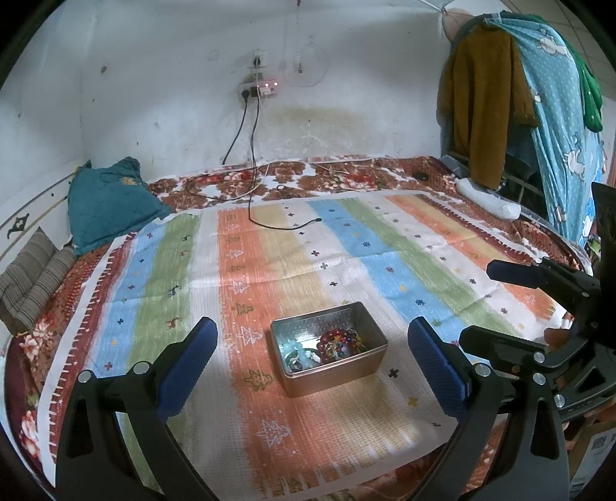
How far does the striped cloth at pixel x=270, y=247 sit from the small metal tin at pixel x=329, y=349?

They're about 12.9 inches apart.

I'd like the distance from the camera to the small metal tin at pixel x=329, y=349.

I'd estimate 13.1 inches.

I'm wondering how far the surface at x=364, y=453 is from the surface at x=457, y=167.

About 57.5 inches apart.

